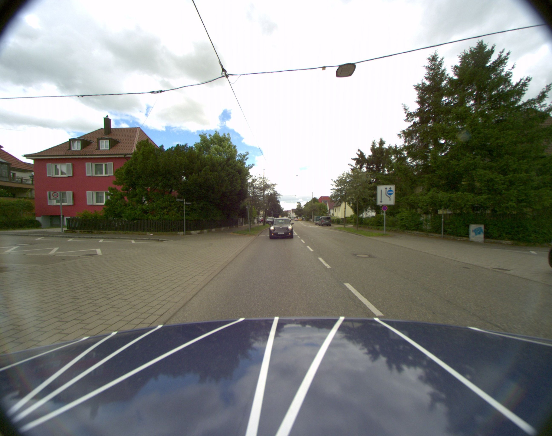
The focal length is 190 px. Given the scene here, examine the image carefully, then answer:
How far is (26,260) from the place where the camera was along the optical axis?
7060 millimetres

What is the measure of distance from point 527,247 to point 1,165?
168 ft

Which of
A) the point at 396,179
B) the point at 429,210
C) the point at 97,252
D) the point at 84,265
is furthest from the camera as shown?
the point at 396,179

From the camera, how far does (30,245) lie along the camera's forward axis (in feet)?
33.2

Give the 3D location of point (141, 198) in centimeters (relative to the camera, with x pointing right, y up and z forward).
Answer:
(-959, 154, 1376)

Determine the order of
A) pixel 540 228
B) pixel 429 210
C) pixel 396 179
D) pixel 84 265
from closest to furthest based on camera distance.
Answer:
1. pixel 84 265
2. pixel 540 228
3. pixel 429 210
4. pixel 396 179

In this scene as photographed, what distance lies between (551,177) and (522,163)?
229 cm

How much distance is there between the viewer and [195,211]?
1696cm

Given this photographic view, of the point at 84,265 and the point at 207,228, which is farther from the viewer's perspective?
the point at 207,228

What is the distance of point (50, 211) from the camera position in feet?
65.3

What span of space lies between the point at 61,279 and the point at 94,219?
12629mm

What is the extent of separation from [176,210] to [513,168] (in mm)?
20621

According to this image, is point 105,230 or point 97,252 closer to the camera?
point 97,252

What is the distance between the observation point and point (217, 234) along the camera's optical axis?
17.1 metres

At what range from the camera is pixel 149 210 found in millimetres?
14021

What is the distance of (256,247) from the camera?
10915 millimetres

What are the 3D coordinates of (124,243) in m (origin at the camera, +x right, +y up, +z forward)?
(-9.12, -1.39, 11.59)

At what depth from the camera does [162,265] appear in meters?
6.76

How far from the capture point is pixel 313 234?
664 inches

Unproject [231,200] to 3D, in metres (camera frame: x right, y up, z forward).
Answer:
(-4.45, 1.92, 18.90)

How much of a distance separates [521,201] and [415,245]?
642 cm

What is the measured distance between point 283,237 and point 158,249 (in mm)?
8372

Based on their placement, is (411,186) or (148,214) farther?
(411,186)
